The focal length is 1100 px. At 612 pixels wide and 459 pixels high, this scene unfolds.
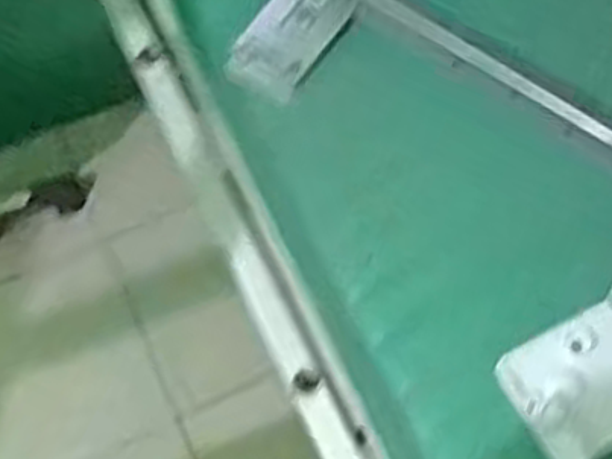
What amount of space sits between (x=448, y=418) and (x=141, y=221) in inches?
34.35

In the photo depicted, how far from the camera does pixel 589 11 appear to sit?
2.964 ft

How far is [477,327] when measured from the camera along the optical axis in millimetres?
803

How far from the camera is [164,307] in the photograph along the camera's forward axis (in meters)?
1.55

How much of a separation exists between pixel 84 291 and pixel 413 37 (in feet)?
2.73

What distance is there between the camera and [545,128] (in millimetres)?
840

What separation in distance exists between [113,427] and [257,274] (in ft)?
1.84

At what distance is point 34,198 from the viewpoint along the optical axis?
1617 mm

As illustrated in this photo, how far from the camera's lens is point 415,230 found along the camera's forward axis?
82.1cm

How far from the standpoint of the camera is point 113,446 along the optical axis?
150.7 cm

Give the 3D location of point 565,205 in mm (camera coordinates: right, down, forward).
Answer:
(196, -17, 818)

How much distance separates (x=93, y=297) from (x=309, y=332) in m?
0.64

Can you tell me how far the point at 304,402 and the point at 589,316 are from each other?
296 millimetres

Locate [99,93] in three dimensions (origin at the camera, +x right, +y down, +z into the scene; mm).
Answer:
(-298, -203, 1717)

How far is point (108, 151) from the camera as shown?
1.70m

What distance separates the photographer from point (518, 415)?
2.548ft

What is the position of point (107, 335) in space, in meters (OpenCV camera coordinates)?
(-0.256, 0.139, 1.553)
